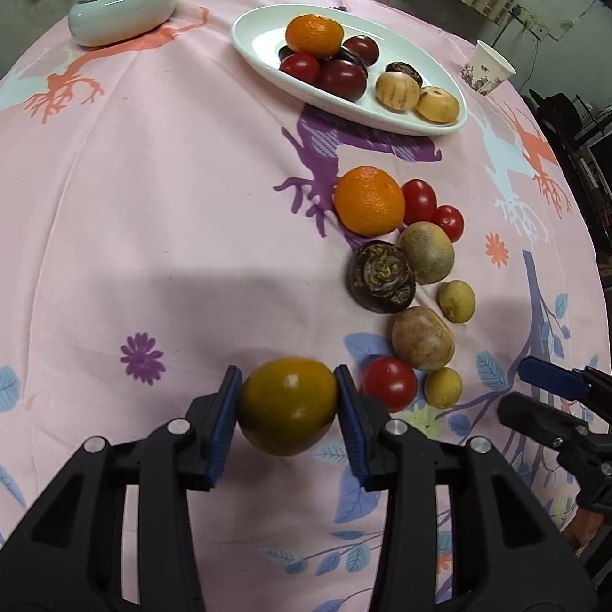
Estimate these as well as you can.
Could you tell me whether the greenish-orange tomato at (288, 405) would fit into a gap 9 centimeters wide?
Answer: yes
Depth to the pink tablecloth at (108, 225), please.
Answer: 14.8 centimeters
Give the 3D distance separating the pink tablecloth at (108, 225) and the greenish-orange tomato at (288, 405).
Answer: 14.7 centimeters
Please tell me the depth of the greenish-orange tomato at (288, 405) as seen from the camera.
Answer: 9.5 centimeters
